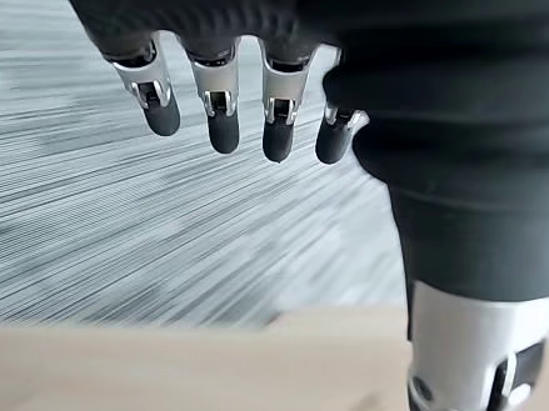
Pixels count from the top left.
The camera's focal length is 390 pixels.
[request] Depth-wise, how much farther is pixel <333, 119> than pixel <445, 302>?
[reply] ~0.089m
[request] Between pixel <333, 119> and pixel <83, 217>, how far is it?
[reply] ~0.671m
[request] Does the gap between the lens and pixel <519, 286> exceed 0.03m? Write 1 for yes and 0 for no.
[reply] 1
[request] Work out whether pixel <233, 20> or pixel <41, 160> is the more distant one.
[reply] Pixel <41, 160>
[request] Camera distance of pixel <111, 301>?
[reply] ~0.716m
[request] How far is pixel <83, 217> from me, looking through this camera?
[reply] ~0.707m
[request] Roughly how far is pixel <41, 160> from pixel <233, 20> in the actual scene?
[reply] ~0.716m
[request] Please estimate how far pixel <111, 301> lies from pixel <445, 302>.
[reply] ~0.753m
